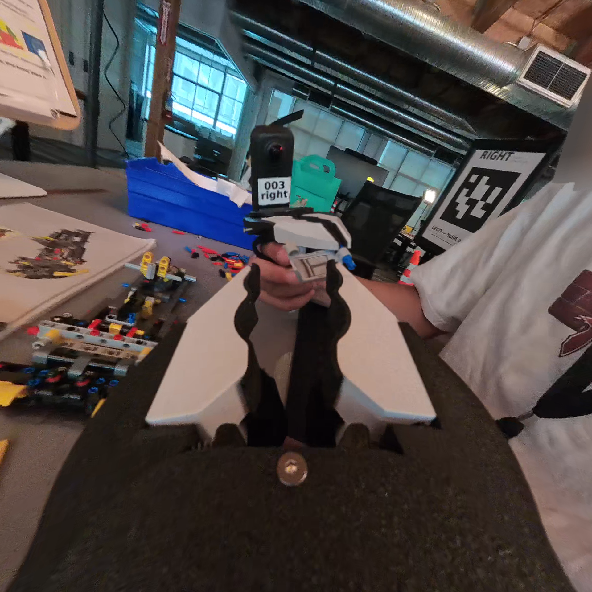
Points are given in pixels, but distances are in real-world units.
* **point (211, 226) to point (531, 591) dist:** 0.6 m
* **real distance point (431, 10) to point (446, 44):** 0.3 m
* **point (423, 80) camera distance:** 4.2 m
